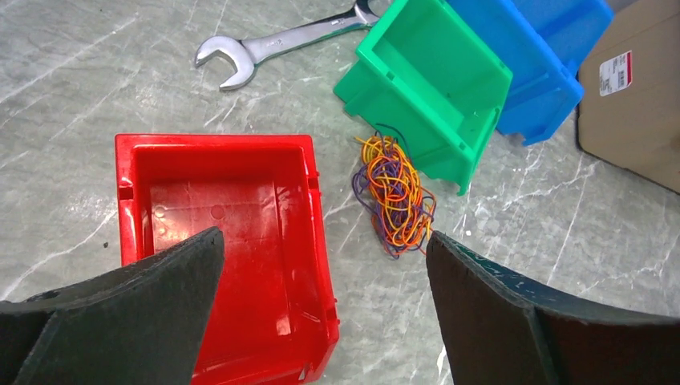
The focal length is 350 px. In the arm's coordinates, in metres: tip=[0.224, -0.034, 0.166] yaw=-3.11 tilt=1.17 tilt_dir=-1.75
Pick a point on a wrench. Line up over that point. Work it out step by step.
Wrench: at (244, 52)
Spot straight below the gripper: (247, 253)
Error right in the image ≈ -0.017 m
Error up in the image ≈ 0.176 m
Image right, in the arm's axes = (cos(yaw), sin(yaw)) = (cos(-3.11), sin(-3.11)) = (-1.000, -0.032)
Image up, in the arm's axes = (-sin(yaw), cos(yaw)) = (0.032, -1.000)
Move = error right × image right + error up × image up = -0.017 × (-1.000, -0.032) + 0.176 × (0.032, -1.000) = (0.023, -0.175) m
New position = tip + move = (0.224, -0.034) + (0.023, -0.175) = (0.247, -0.209) m
Length of the move = √(0.023² + (-0.175)²) = 0.177 m
Already lined up (within 0.02 m)? 0.177 ≥ 0.02, so no
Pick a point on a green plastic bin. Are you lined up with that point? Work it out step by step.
Green plastic bin: at (423, 86)
Spot straight below the gripper: (247, 253)
Error right in the image ≈ 0.186 m
Error up in the image ≈ 0.197 m
Image right, in the arm's axes = (cos(yaw), sin(yaw)) = (cos(-3.11), sin(-3.11)) = (-1.000, -0.032)
Image up, in the arm's axes = (-sin(yaw), cos(yaw)) = (0.032, -1.000)
Move = error right × image right + error up × image up = 0.186 × (-1.000, -0.032) + 0.197 × (0.032, -1.000) = (-0.180, -0.203) m
New position = tip + move = (0.224, -0.034) + (-0.180, -0.203) = (0.044, -0.237) m
Length of the move = √((-0.180)² + (-0.203)²) = 0.271 m
Lined up (within 0.02 m)? 0.271 ≥ 0.02, so no
